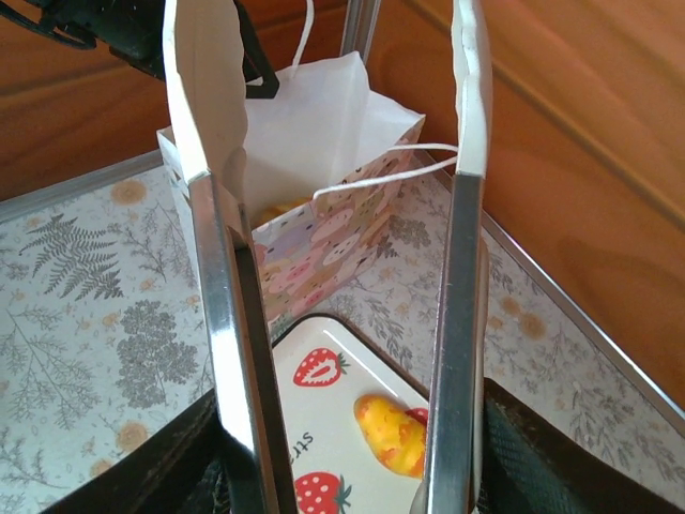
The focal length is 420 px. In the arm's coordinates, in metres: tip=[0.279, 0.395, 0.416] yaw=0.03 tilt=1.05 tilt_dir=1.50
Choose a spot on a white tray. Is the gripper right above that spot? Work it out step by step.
White tray: at (326, 441)
Going straight down, the gripper lands at: (287, 499)
Error right in the image ≈ 0.041 m
Error up in the image ≈ 0.057 m
Image right, in the arm's axes = (cos(yaw), sin(yaw)) = (cos(0.03), sin(0.03)) = (1.000, 0.030)
Image up, in the arm's axes = (-sin(yaw), cos(yaw)) = (-0.030, 1.000)
Move = error right × image right + error up × image up = 0.041 × (1.000, 0.030) + 0.057 × (-0.030, 1.000) = (0.039, 0.058) m
Target = tip + move = (0.279, 0.395) + (0.039, 0.058) = (0.318, 0.453) m
Distance to move = √(0.039² + 0.058²) = 0.070 m
Lined up (within 0.02 m)? 0.070 ≥ 0.02, so no
